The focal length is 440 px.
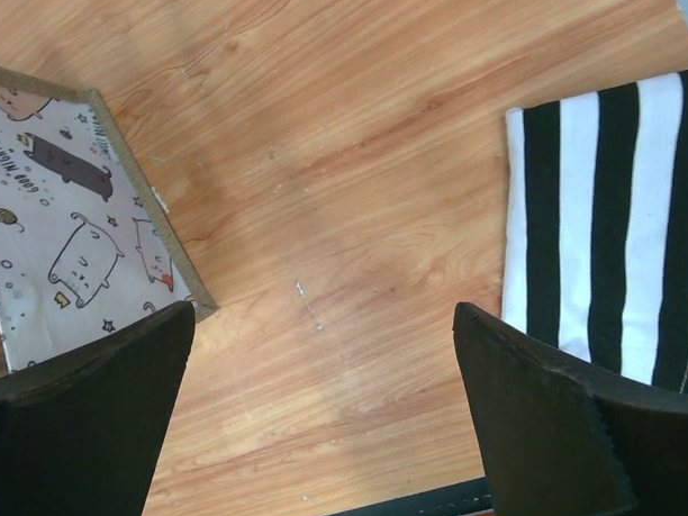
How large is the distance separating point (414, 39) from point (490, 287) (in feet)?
0.58

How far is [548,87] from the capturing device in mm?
275

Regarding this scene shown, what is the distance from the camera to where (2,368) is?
0.734 feet

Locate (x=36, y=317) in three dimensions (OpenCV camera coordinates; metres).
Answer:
(-0.165, 0.032, 0.231)

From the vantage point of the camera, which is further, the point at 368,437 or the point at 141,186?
the point at 141,186

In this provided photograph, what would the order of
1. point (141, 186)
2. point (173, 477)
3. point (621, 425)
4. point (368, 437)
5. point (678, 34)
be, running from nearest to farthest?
point (621, 425), point (678, 34), point (368, 437), point (141, 186), point (173, 477)

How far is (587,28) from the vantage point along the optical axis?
26.5cm

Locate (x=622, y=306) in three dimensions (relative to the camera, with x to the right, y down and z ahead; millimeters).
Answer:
(169, 29, 264)

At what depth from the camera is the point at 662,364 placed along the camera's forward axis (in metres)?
0.26

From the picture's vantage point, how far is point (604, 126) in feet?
0.79

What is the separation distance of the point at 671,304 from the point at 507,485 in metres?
0.22

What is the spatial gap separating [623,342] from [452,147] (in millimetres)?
162

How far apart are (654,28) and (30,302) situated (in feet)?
1.27

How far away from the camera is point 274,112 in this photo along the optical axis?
32.7cm

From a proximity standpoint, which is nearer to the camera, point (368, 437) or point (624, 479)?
point (624, 479)

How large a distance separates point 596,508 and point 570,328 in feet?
0.74

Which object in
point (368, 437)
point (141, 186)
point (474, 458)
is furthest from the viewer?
point (141, 186)

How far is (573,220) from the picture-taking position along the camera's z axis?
10.20 inches

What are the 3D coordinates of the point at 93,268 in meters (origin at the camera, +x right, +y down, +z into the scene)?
(-0.161, 0.006, 0.278)

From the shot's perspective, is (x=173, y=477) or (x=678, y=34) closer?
(x=678, y=34)

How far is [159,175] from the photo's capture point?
1.183 ft

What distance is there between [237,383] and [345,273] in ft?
0.44

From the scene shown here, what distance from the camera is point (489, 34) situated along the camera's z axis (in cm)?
28.1
